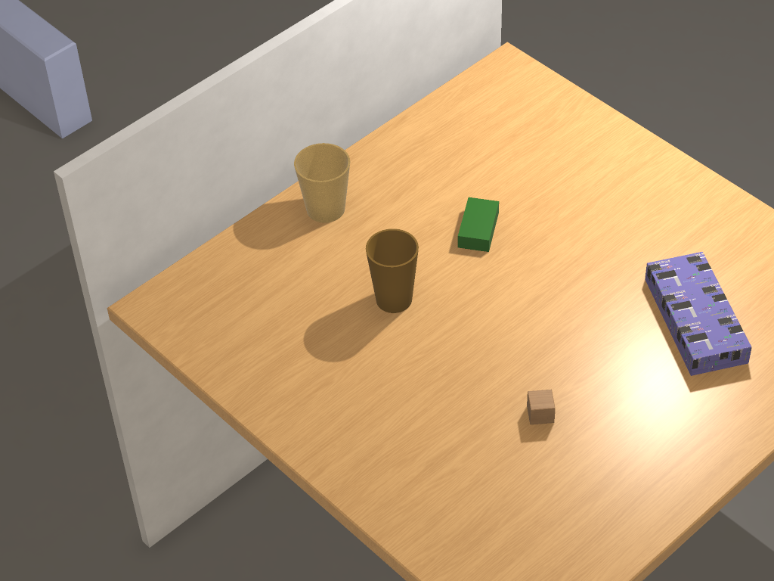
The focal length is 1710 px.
Measure the straight-line distance from the cup at (323,180) to the box at (698,313). (in m) Roughly is fine. Answer in JSON. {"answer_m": 0.6}
Measure the straight-line distance from the cube at (540,407) to point (672,219). (in m) Roughly is fine. Answer in JSON. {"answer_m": 0.4}
Measure the straight-line distance from point (397,250) to point (648,361). (in m) Roughly is fine. Answer in JSON. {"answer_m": 0.4}
Measure the straight-line distance from point (407,251) to point (208,312). (in m) Roughly is fine. Answer in JSON. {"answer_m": 0.3}
Measure the straight-line distance from point (673,302) to point (15,263). (in m) Roughly is fine. Answer in JSON. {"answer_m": 1.6}
What's the depth of the cube at (540,407) in this frame, in m? Roughly is fine. Answer in JSON. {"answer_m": 2.3}
